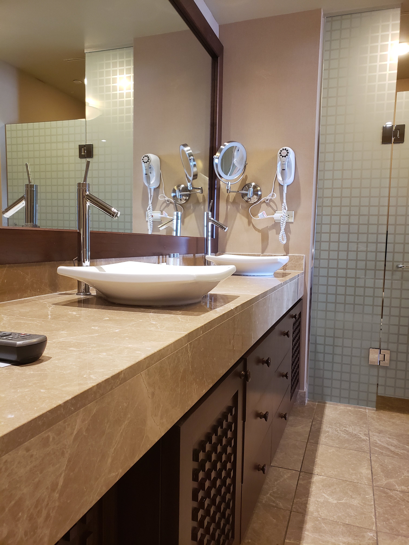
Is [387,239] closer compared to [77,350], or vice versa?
[77,350]

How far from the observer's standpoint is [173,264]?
5.63 feet

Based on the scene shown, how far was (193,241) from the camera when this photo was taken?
7.62 feet

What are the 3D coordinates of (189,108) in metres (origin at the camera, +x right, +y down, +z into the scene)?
(-0.08, -0.93, 2.28)

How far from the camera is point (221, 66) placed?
2582 mm

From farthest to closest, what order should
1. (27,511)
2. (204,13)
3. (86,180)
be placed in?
(204,13) > (86,180) > (27,511)

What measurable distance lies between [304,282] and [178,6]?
1.67 m

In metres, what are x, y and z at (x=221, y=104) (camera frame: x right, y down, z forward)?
(0.11, -1.09, 2.62)

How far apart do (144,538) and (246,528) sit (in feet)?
2.25

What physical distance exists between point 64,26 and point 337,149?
5.74 feet

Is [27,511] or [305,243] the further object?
[305,243]

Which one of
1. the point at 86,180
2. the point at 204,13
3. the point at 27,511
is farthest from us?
the point at 204,13

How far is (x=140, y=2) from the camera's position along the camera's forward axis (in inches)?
67.9

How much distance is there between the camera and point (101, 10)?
145cm

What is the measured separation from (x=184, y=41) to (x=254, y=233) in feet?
3.86

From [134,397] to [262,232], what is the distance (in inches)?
84.4

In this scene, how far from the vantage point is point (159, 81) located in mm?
1994

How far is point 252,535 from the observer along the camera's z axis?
4.56 feet

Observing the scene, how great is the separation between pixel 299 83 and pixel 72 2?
1578 mm

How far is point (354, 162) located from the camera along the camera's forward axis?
2451 mm

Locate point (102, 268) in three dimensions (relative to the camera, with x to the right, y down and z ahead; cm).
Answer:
(-30, -1, 119)

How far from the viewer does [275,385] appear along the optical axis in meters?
1.64

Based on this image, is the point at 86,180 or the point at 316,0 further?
the point at 316,0
